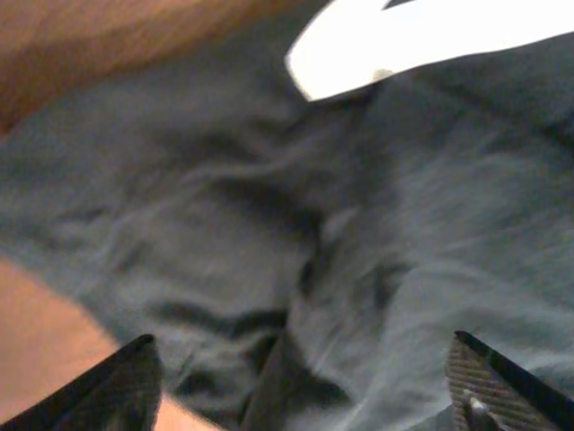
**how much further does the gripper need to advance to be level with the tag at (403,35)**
Close to 1.4 inches.

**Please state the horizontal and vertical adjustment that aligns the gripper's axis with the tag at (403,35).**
The offset is 1.0 inches right and 2.8 inches up.

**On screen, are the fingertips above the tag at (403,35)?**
No.

